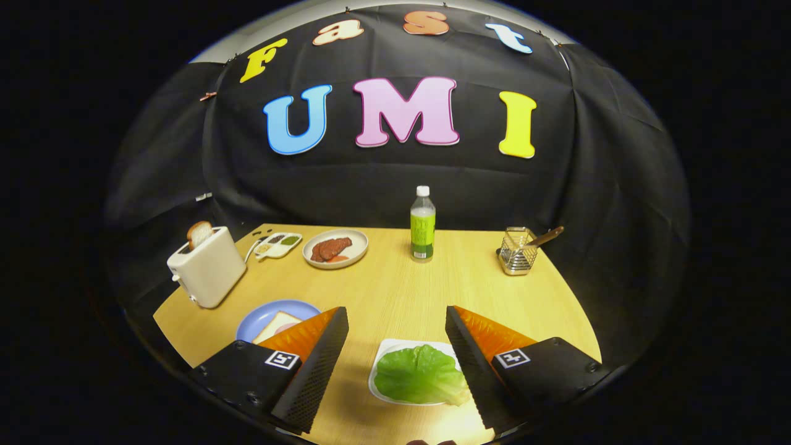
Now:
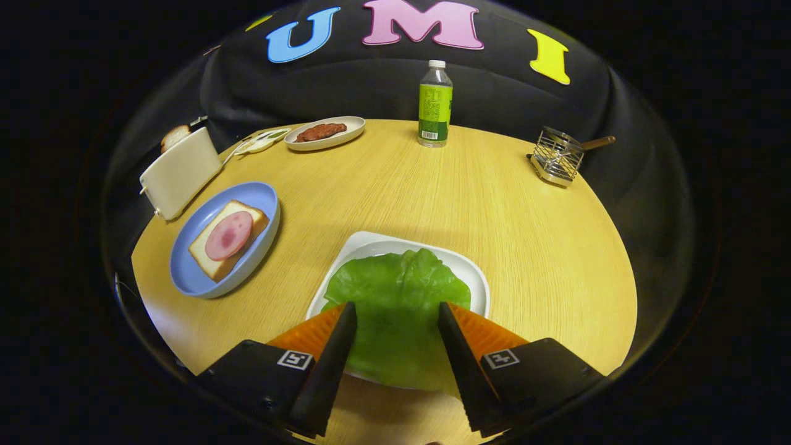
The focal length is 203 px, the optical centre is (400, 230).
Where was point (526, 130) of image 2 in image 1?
[496, 218]
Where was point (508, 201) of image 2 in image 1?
[480, 302]
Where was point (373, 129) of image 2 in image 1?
[373, 244]
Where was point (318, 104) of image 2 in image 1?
[320, 209]
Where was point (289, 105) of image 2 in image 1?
[293, 205]
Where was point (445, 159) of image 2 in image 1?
[433, 273]
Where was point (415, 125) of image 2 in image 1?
[407, 236]
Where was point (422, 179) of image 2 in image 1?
[419, 295]
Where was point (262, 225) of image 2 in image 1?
hidden
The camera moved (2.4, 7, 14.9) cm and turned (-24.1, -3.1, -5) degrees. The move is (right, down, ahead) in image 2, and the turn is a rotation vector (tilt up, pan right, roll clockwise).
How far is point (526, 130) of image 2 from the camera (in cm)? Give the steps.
Same point in image 1: (496, 218)
Lens distortion: too large to triangulate
Estimated depth ≈ 48.8 cm
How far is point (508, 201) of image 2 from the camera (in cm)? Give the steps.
Same point in image 1: (480, 302)
Lens distortion: too large to triangulate
Estimated depth ≈ 26.4 cm
